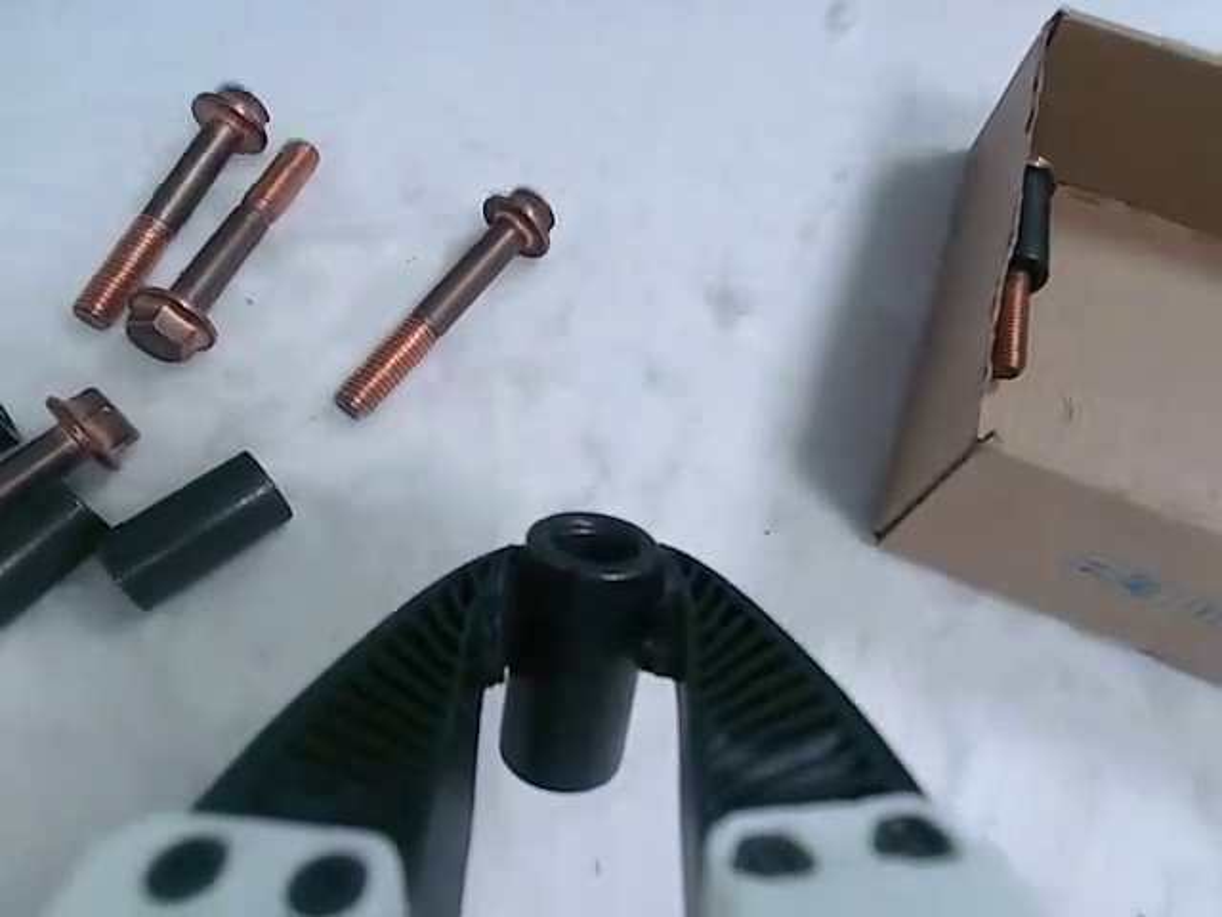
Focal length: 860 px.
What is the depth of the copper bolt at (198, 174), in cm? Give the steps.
Physical size ≈ 7.2 cm
Edges: (111, 324), (247, 92)
Size in pixels = √((247 - 111)² + (324 - 92)²) = 269 px
Distance = focal length × physical size / size in pixels = 860 × 7.2 / 269 = 23.0 cm
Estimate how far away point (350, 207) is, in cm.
24.0
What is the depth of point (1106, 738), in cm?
19.2
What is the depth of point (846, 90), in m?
0.30
